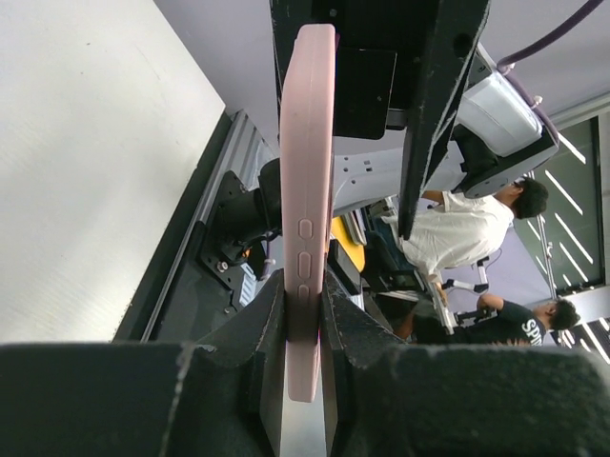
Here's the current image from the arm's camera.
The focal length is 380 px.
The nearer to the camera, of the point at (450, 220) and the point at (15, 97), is the point at (15, 97).
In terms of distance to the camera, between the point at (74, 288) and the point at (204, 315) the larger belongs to the point at (204, 315).
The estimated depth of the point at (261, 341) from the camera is 0.079 metres.
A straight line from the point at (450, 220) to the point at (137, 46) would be 1.825 metres long.
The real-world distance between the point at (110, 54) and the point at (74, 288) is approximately 0.284 metres.
